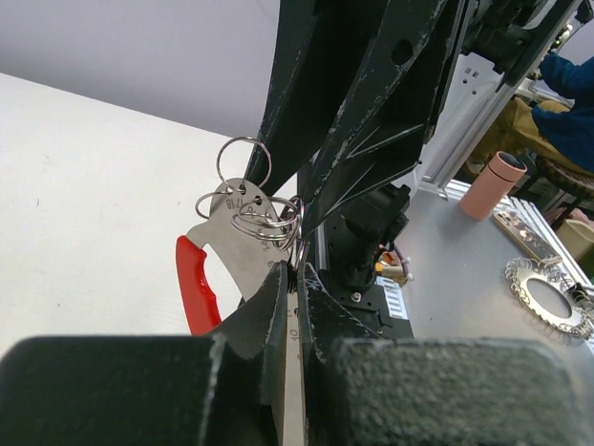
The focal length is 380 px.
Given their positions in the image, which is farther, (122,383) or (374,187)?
(374,187)

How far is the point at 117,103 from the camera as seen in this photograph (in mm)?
719

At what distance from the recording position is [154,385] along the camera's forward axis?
31mm

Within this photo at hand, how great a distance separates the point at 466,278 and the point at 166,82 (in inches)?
25.27

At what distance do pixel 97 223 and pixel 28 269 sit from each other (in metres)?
0.097

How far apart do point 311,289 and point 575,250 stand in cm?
273.7

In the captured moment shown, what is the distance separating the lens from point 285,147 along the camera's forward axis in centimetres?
17.0

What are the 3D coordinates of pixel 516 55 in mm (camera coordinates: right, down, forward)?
(262, -199, 444)

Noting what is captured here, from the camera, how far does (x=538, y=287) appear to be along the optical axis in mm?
673

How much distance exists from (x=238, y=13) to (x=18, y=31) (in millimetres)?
379

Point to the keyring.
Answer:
(262,217)

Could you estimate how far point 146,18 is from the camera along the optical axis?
63.0 centimetres

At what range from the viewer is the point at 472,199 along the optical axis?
30.52 inches

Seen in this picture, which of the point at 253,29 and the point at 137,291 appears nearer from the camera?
the point at 137,291

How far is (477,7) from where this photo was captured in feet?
0.564

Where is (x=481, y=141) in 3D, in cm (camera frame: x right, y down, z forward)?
(106.3, -46.7, 214.7)

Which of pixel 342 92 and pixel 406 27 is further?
pixel 342 92

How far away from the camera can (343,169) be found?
16.1cm
